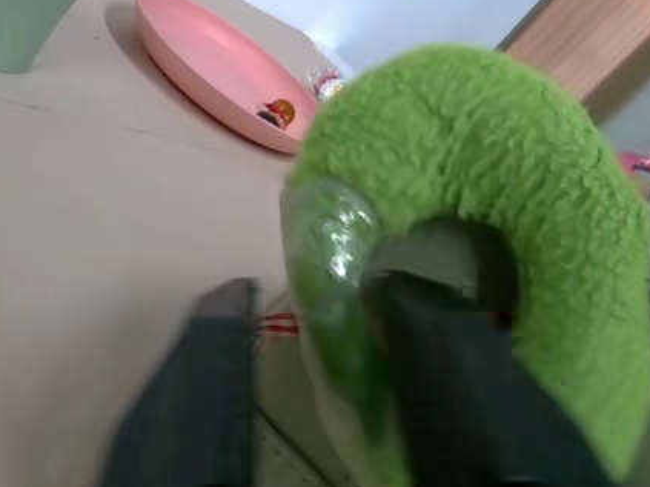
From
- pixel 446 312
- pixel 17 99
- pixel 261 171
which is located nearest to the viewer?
pixel 446 312

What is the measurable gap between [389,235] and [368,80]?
0.088ft

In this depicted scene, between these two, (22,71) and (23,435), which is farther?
(22,71)

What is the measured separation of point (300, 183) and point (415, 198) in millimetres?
19

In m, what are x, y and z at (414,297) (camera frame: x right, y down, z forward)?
(0.013, 0.008, 0.094)

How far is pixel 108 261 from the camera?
240 millimetres

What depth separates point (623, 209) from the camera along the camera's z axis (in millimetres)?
99

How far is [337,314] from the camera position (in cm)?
9.5

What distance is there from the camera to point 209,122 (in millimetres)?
416

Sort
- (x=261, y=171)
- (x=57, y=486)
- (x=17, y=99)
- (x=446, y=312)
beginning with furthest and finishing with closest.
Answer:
(x=261, y=171), (x=17, y=99), (x=57, y=486), (x=446, y=312)

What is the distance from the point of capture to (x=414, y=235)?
0.104 metres

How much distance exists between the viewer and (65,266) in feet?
0.723

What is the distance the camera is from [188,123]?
1.279 ft

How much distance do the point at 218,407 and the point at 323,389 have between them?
36 mm

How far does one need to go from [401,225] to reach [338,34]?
3.017 feet

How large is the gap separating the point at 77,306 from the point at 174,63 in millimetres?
236

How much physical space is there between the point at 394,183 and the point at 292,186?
0.054 ft

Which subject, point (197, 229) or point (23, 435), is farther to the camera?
point (197, 229)

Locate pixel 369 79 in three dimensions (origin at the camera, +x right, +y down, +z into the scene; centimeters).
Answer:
(0.7, -2.8, 10.5)

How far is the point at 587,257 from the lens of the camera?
99 mm

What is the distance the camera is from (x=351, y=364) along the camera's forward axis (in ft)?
0.314

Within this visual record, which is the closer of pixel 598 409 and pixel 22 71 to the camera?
pixel 598 409

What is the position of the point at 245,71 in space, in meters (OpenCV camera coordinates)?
(-0.070, -0.151, 0.533)
